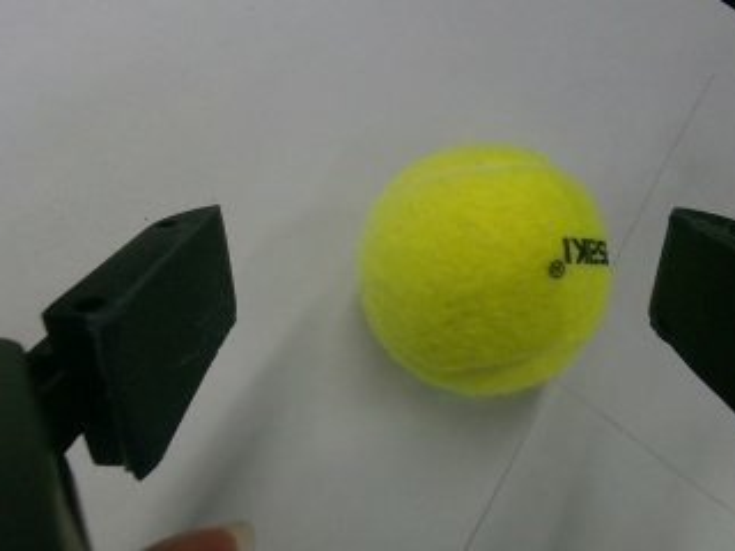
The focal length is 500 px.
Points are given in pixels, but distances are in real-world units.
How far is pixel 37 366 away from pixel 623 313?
17.4 centimetres

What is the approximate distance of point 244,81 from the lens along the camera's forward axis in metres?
0.187

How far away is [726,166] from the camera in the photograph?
214 mm

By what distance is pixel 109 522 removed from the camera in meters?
0.129

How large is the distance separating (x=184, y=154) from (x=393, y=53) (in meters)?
0.094

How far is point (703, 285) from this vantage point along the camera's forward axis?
3.09 inches

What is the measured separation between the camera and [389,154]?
0.185 meters

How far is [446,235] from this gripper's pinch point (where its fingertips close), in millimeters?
5

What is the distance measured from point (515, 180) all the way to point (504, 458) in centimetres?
8.8

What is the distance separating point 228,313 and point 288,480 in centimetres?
6.4

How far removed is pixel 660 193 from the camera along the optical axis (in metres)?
0.201

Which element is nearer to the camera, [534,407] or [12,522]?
[12,522]

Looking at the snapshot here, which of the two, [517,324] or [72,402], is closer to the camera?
[72,402]

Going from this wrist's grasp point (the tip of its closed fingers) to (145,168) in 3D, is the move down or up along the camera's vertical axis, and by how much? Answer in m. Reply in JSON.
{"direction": "up", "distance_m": 0.030}

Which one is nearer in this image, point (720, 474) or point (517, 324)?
point (517, 324)

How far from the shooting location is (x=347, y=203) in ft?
0.573

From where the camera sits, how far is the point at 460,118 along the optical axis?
7.78 inches

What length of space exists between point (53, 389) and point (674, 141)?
244 millimetres

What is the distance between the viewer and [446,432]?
150mm

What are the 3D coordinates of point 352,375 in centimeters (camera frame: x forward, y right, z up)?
(15.3, -0.4, -3.0)

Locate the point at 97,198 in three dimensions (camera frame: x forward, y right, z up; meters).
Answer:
(0.161, -0.083, 0.024)

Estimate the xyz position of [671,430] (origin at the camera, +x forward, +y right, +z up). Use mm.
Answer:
(162, 105, -53)

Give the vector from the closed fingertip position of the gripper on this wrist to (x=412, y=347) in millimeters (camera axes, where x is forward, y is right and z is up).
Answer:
(12, -3, -22)

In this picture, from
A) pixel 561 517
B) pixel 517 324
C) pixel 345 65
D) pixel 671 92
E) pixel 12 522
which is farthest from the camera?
pixel 671 92

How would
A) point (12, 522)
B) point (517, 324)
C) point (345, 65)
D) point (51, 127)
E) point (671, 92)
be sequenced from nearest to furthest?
point (12, 522) → point (517, 324) → point (51, 127) → point (345, 65) → point (671, 92)

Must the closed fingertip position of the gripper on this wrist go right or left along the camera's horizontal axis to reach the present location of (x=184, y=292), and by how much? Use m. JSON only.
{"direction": "left", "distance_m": 0.044}

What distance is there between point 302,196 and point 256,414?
73mm
